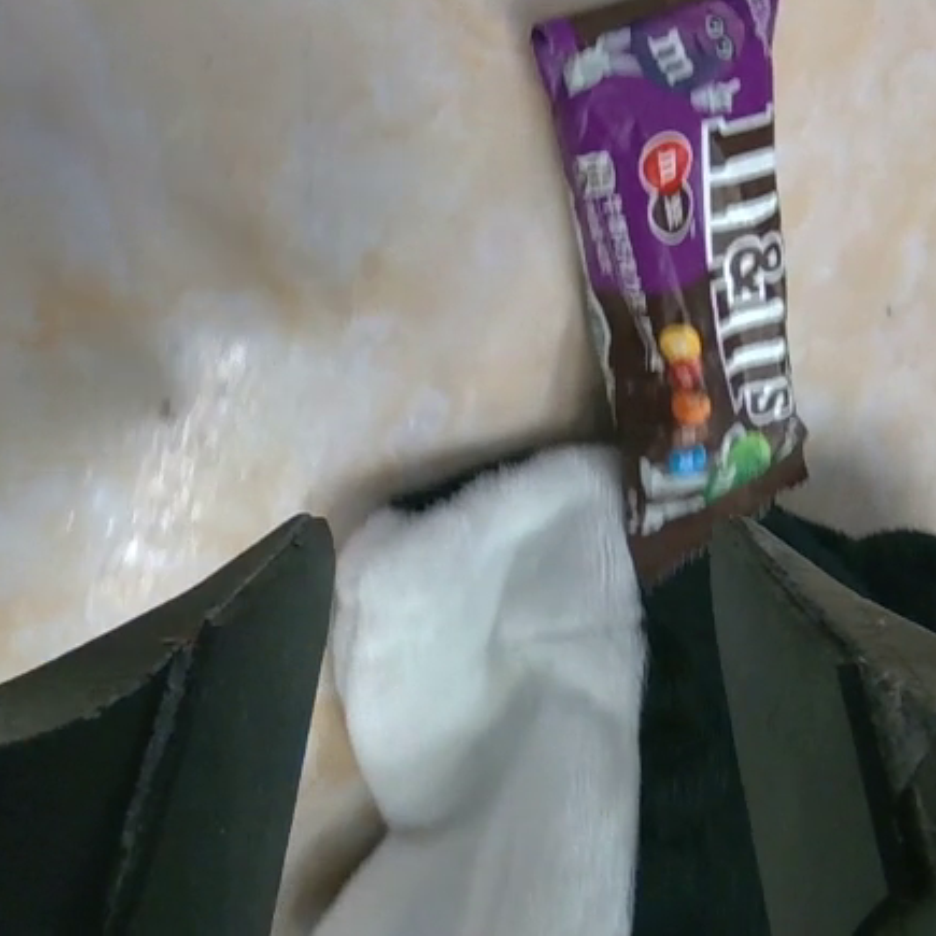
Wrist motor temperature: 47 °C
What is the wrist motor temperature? The wrist motor temperature is 47 °C.
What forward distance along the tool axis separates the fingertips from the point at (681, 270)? Approx. 6.5 cm
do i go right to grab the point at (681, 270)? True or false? True
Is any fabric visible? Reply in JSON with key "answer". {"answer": "yes"}
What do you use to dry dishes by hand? A dish towel
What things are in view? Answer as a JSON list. ["M&M's candy packet", "white cloth", "black cloth", "gripper jaws", "mottled beige surface"]
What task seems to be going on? The gripper seems to be reaching to pick up the white cloth.
